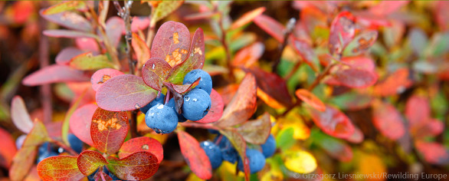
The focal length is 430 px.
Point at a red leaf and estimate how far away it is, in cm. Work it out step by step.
Pixel: (54, 75)
Endpoints: (22, 80), (87, 77)
Size in the image = sqrt((87 - 22)^2 + (80 - 77)^2) = 65 px
True size ≈ 2.2 cm
Distance = focal length * true size / size in the image = 430 * 2.2 / 65 = 14.6 cm
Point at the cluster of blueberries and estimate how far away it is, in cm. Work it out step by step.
Pixel: (232, 154)
Endpoints: (201, 146), (272, 155)
Size in the image = sqrt((272 - 201)^2 + (155 - 146)^2) = 72 px
True size ≈ 2.0 cm
Distance = focal length * true size / size in the image = 430 * 2.0 / 72 = 11.9 cm
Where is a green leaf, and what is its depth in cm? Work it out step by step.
Pixel: (90, 62)
Endpoints: (70, 62), (115, 65)
Size in the image = sqrt((115 - 70)^2 + (65 - 62)^2) = 45 px
True size ≈ 1.2 cm
Distance = focal length * true size / size in the image = 430 * 1.2 / 45 = 11.5 cm
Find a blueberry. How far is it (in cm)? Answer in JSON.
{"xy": [162, 119], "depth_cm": 9.0}
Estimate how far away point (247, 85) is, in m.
0.115
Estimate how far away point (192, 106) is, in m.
0.090
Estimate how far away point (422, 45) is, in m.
0.188
